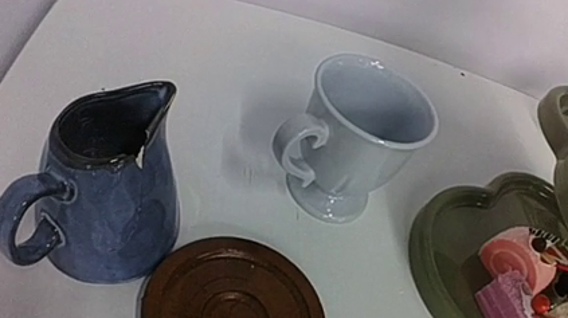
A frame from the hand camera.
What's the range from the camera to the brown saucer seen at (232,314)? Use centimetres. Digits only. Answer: 25.6
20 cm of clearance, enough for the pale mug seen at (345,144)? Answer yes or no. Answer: Yes.
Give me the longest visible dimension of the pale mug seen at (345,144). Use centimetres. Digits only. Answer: 11.4
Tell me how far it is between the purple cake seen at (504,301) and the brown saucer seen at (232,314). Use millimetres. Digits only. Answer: 191
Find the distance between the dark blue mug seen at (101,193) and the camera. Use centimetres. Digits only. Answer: 19.8
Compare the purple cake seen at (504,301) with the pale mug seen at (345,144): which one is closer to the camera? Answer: pale mug
